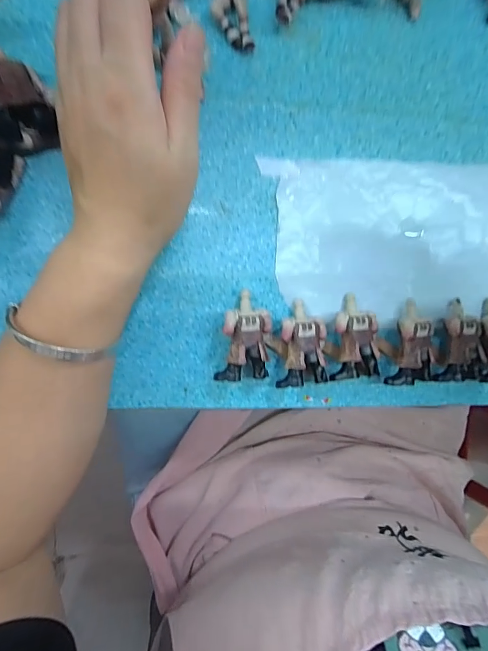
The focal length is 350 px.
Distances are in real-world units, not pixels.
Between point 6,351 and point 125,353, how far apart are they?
72mm

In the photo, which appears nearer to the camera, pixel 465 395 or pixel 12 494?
pixel 12 494

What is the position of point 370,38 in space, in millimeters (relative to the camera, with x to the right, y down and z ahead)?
(85, -194, 244)

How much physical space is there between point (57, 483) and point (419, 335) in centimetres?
25.5

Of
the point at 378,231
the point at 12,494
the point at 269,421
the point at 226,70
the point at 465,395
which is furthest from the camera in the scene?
the point at 269,421

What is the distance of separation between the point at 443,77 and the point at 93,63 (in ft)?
0.78

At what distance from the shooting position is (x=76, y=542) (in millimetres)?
976

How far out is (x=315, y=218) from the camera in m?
0.25

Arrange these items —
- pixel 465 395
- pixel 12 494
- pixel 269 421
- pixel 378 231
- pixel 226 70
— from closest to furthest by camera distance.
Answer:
pixel 12 494, pixel 226 70, pixel 378 231, pixel 465 395, pixel 269 421

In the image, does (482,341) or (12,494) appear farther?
(482,341)

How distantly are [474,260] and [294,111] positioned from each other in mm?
172

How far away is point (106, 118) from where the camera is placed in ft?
0.52

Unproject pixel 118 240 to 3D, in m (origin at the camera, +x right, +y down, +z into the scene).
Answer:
(-0.067, -0.045, 0.183)

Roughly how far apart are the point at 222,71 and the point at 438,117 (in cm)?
15.5

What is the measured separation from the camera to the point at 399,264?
0.27 m

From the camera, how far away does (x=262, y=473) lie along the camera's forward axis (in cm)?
35.7

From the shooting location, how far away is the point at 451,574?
0.21 metres

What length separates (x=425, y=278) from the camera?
0.27m

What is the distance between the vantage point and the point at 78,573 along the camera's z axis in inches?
37.76

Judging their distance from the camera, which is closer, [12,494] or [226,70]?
[12,494]

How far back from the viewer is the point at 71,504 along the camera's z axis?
997mm

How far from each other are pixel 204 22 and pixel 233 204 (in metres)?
0.11

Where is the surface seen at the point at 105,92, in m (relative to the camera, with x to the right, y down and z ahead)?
(-0.062, -0.103, 0.154)
